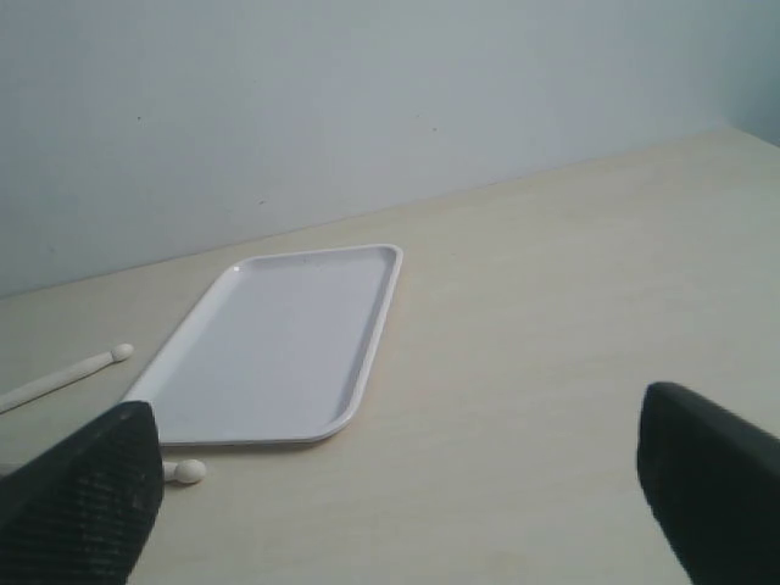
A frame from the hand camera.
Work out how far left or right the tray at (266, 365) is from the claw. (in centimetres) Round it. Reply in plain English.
10 cm to the left, roughly.
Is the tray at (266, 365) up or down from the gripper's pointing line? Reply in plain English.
You'd move down.
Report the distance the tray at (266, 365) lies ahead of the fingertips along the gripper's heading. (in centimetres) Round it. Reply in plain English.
Roughly 33 cm ahead of the tips.
